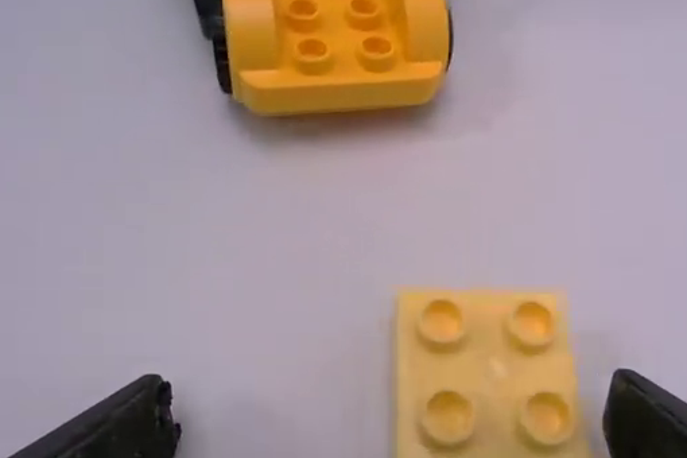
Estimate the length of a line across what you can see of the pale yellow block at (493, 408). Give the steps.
Actual size ~ 3.2 cm
Edge pixels: (392, 408), (579, 408)
Size in pixels = 579 - 392 = 187 px
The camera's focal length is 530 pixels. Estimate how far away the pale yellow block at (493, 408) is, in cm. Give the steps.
Depth = focal length * actual size / size in pixels = 530 * 3.2 / 187 = 9.1 cm
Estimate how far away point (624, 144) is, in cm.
15.2
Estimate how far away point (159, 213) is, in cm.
13.1
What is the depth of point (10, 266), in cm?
12.1
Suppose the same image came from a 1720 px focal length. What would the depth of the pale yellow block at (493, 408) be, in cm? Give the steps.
Depth = focal length * actual size / size in pixels = 1720 * 3.2 / 187 = 29.4 cm
